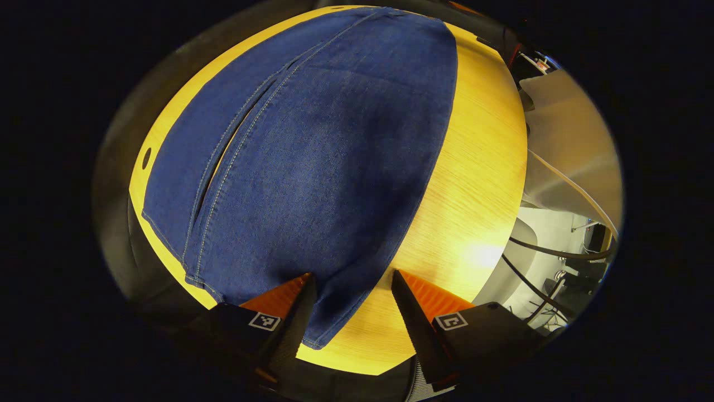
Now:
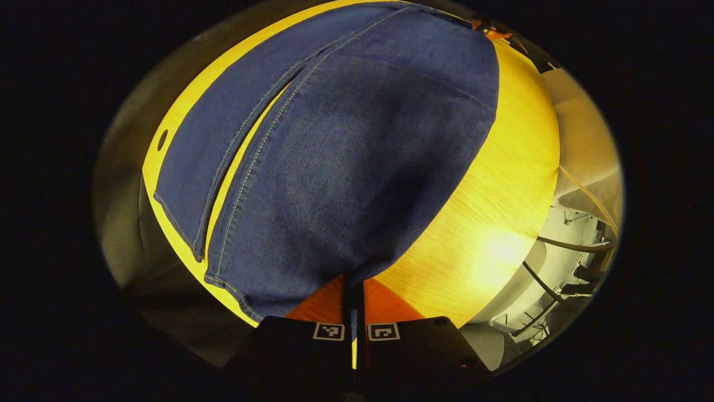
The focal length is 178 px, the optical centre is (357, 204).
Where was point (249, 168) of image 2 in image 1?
[225, 173]
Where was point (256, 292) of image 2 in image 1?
[232, 292]
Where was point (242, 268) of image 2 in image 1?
[220, 265]
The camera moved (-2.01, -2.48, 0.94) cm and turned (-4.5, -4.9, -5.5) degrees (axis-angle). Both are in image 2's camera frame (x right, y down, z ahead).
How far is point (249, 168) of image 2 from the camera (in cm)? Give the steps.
In image 1: (225, 173)
Lens distortion: too large to triangulate
Depth ≈ 13.8 cm
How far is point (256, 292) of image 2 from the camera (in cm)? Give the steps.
In image 1: (232, 292)
Lens distortion: too large to triangulate
Depth ≈ 14.0 cm
